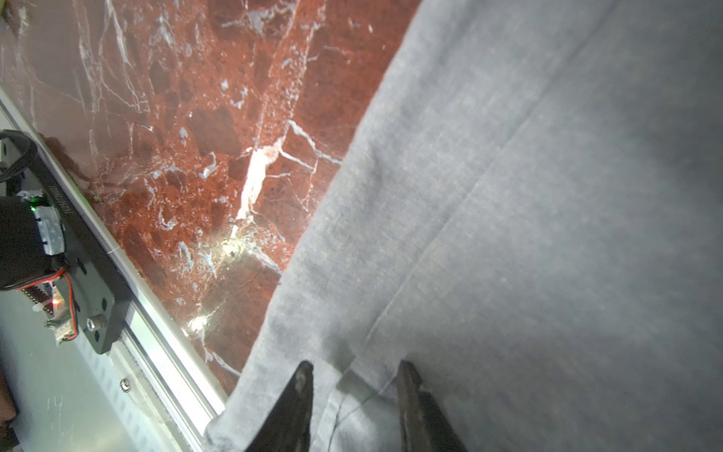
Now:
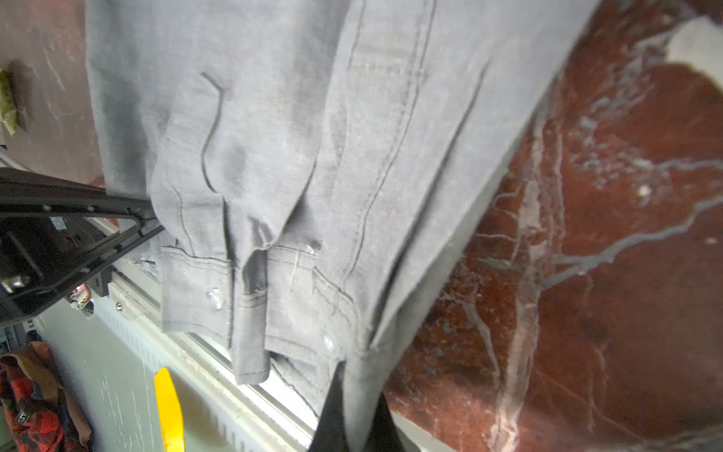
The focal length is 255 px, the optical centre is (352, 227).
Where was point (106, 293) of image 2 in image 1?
[106, 352]
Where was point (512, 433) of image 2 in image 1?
out of view
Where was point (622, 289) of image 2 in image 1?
out of view
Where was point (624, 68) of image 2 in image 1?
out of view
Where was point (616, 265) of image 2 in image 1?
out of view
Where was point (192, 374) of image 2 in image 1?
out of view
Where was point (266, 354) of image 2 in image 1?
out of view
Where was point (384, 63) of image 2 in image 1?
out of view
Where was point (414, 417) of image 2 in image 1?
out of view
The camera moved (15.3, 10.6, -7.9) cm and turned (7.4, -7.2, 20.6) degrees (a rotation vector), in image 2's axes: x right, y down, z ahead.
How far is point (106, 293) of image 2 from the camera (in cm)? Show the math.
Match in image 1: (106, 352)
Lens distortion: small, but non-square pixels can throw off triangulation
Depth by eye ≈ 28.2 cm
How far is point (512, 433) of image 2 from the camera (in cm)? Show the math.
Match in image 1: out of view, so can't triangulate
Depth by eye ≈ 10.3 cm
